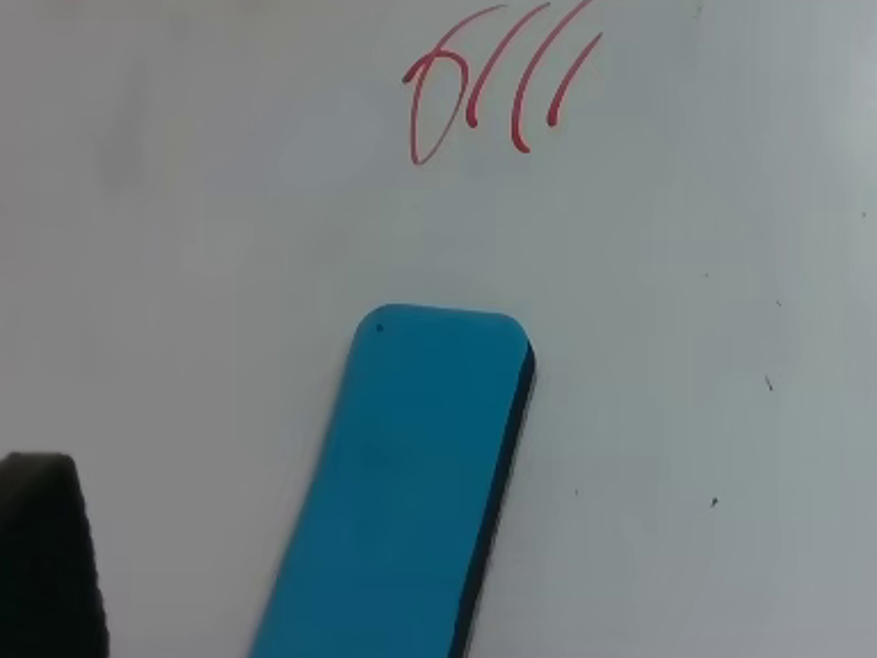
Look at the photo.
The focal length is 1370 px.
**Relative to my gripper, is the eraser at pixel column 396, row 512 on the left or the right?**
left

**How far in the gripper's pointing direction does the notes at pixel column 508, row 78 lie beyond the fingertips? Report lengths in inches. Number only.**
14.4

**Forward gap along the approach axis between gripper tips and the eraser at pixel column 396, row 512? Report lengths in inches. Number only.**
8.6

**In this wrist-cam shot, is the notes at pixel column 508, row 78 on the left or the right side of the fingers?**
left

